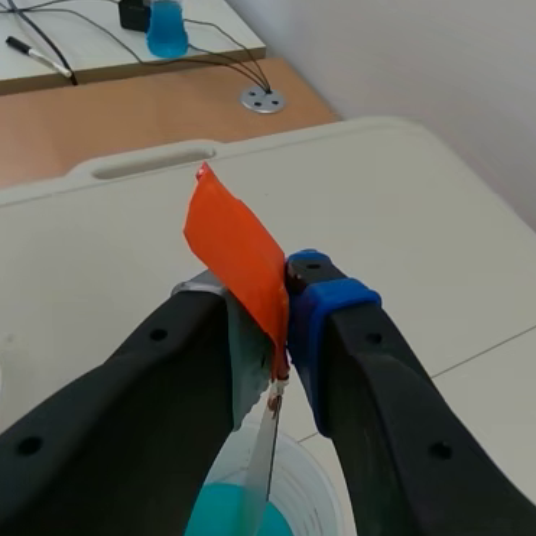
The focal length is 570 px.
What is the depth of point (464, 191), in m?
0.515
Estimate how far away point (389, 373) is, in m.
0.081
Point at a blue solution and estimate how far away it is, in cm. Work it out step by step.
Position in the image: (166, 38)
Endpoints: (168, 0), (168, 57)
Size in the image = 57 − 0 = 57 px
Physical size ≈ 8.8 cm
Distance from the camera = focal length × physical size ÷ size in the image = 570 × 8.8 ÷ 57 = 88.0 cm
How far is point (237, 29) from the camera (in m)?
1.048
